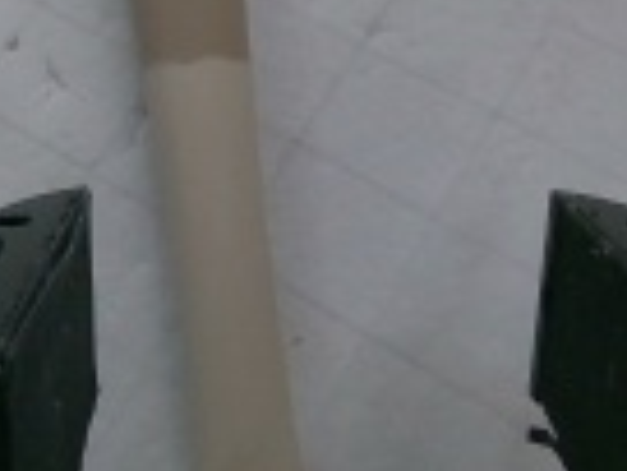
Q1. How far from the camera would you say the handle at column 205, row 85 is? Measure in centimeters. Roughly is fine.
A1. 15 centimeters

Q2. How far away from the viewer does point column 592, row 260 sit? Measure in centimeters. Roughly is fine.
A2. 9 centimeters

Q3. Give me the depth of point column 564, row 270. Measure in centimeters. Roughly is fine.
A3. 10 centimeters

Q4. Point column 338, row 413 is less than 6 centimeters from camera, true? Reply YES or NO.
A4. NO

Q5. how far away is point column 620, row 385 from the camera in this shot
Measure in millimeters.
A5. 89 millimeters

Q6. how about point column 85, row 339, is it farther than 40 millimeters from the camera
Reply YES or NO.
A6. YES

